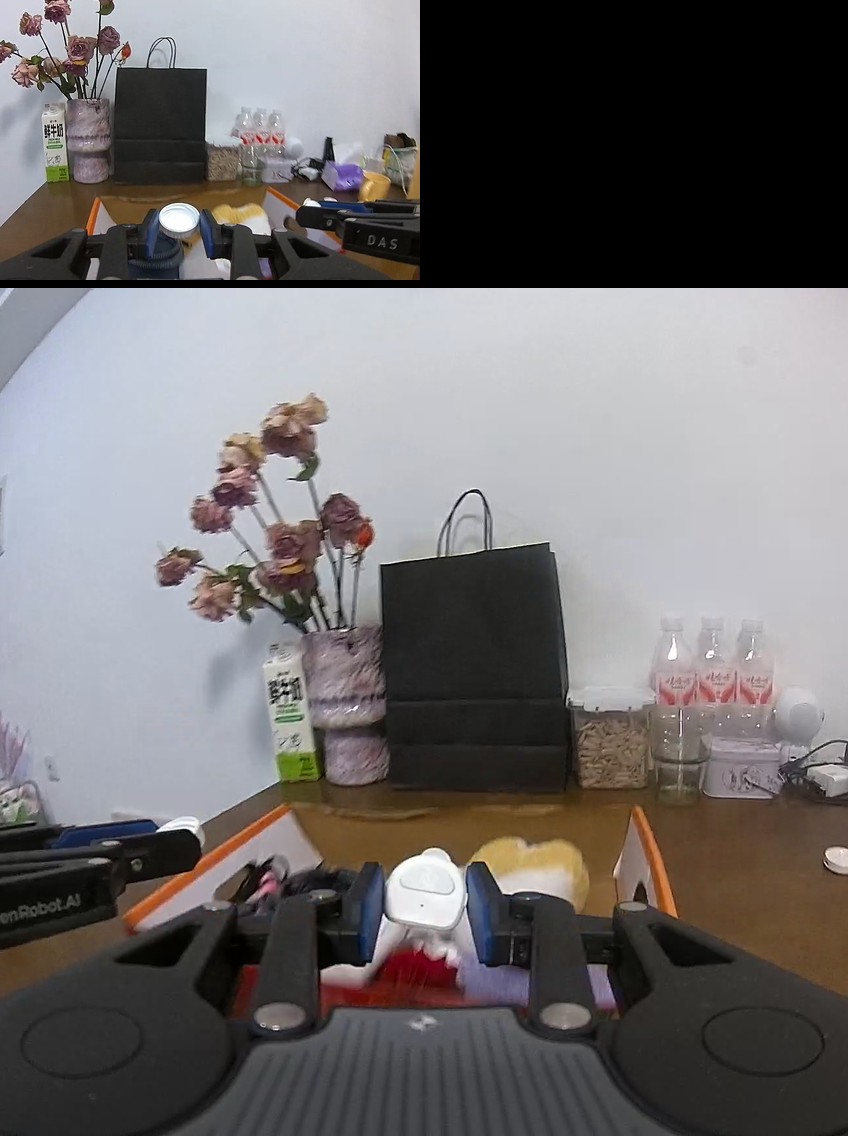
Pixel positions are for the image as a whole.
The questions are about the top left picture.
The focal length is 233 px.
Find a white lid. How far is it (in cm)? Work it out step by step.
Position in the image: (179, 219)
Endpoints: (177, 239), (180, 202)
Size in pixels = √((180 − 177)² + (239 − 202)²) = 37 px
Actual size ≈ 2.5 cm
Distance from the camera = focal length × actual size / size in pixels = 233 × 2.5 / 37 = 15.7 cm
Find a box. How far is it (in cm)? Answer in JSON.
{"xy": [282, 203], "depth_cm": 40.3}
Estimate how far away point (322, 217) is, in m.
0.159
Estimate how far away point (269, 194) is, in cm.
44.2
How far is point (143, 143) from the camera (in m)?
0.648
